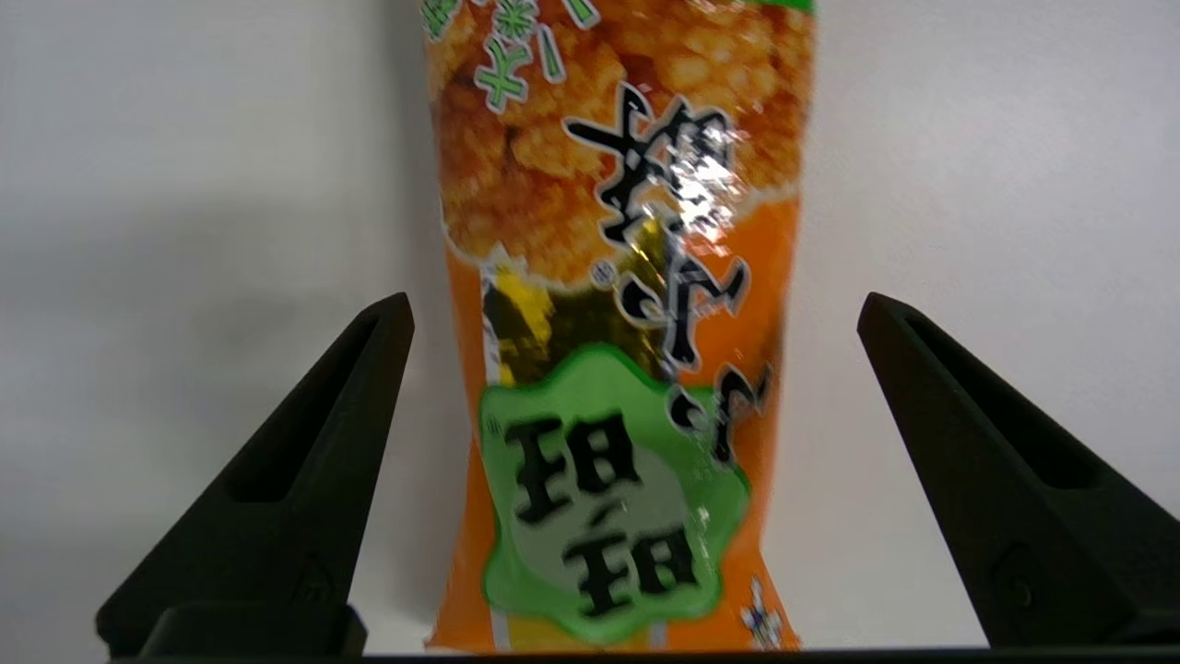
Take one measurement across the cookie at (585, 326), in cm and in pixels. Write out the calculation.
True size ~ 7.5 cm
Endpoints: (456, 326), (784, 326)
Apparent size = 784 - 456 = 328 px
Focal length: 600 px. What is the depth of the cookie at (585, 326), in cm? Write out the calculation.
Distance from the camera = focal length * true size / apparent size = 600 * 7.5 / 328 = 13.7 cm
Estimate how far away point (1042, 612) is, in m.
0.073
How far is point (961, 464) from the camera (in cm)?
8.9
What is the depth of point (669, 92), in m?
0.116
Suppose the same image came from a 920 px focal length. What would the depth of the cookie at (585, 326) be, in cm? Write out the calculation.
Distance from the camera = focal length * true size / apparent size = 920 * 7.5 / 328 = 21.0 cm
